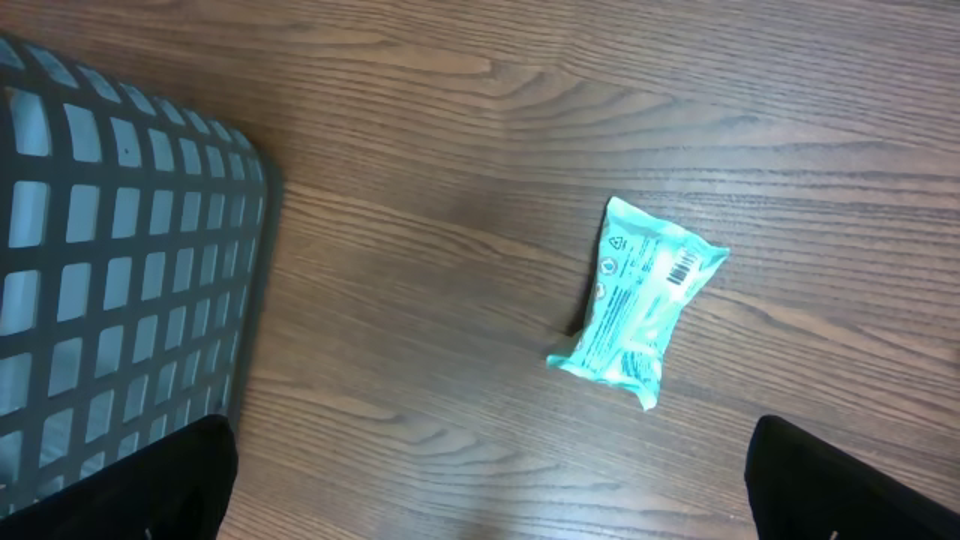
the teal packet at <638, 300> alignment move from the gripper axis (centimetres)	right 10.5, then down 9.0
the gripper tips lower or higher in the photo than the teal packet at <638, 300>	lower
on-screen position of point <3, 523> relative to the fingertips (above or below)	below
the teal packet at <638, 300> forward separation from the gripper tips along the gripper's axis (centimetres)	21.6
